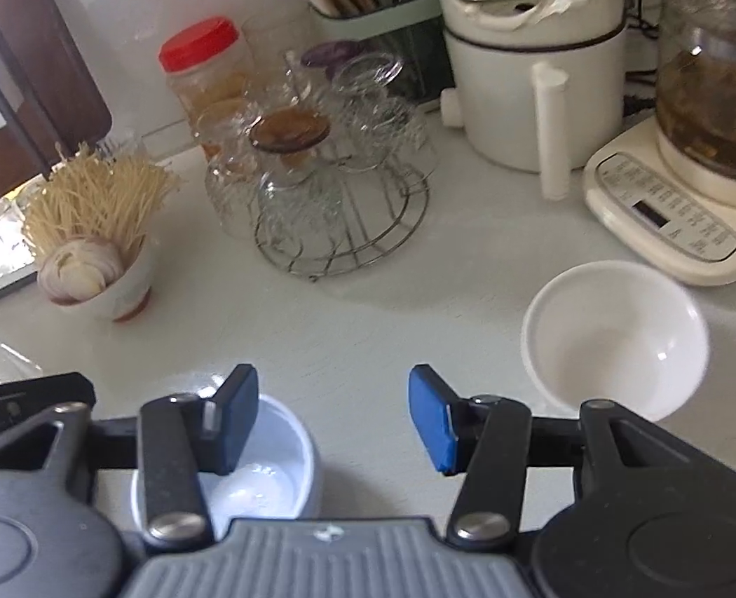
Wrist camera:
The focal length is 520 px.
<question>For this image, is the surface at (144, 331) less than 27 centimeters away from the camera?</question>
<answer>No</answer>
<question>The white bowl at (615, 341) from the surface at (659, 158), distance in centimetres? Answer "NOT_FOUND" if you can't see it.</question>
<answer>17.4 centimeters</answer>
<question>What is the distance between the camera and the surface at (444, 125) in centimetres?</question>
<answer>53.7 centimeters</answer>
